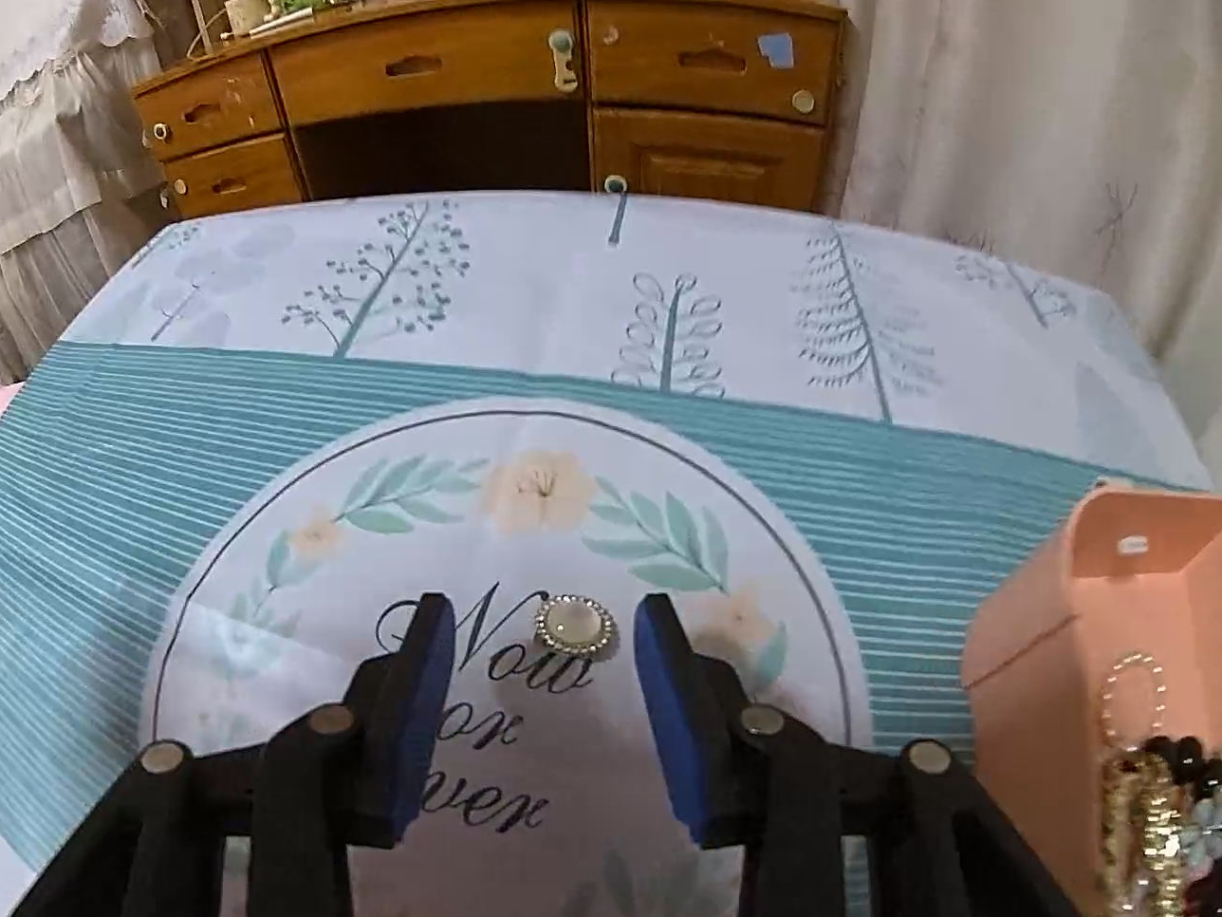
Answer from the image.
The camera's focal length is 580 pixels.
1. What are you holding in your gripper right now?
Nothing; the jaws are open.
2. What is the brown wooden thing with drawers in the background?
A desk.
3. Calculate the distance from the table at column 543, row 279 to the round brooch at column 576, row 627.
6.0 inches.
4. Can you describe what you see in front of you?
A table is covered with a white and teal cloth printed with trees, flowers and cursive writing, and a small round ornament lies on it between the gripper's open jaws. An open pink box holding jewelry and beads is on the right. Behind the table are a brown wooden desk with drawers and some pale curtains.
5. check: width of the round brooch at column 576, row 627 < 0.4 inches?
No.
